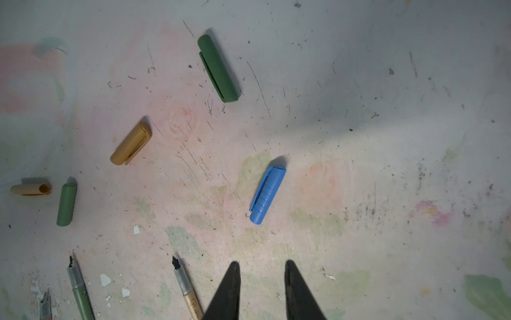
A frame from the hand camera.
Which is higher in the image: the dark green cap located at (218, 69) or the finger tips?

In the image, the dark green cap located at (218, 69) appears higher than the finger tips.

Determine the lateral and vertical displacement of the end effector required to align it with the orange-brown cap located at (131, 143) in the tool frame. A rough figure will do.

Move 14 cm to the left and 2 cm up to align with the orange-brown cap located at (131, 143).

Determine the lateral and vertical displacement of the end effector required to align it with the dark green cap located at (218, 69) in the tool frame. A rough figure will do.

Move 3 cm to the left and 9 cm up to align with the dark green cap located at (218, 69).

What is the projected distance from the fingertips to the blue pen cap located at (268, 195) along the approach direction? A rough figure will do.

Roughly 8 cm ahead of the tips.

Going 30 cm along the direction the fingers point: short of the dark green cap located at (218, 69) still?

No

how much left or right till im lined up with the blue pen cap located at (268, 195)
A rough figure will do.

About 1 cm to the right, I think.

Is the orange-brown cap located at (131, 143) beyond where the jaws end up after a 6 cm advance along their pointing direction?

Yes

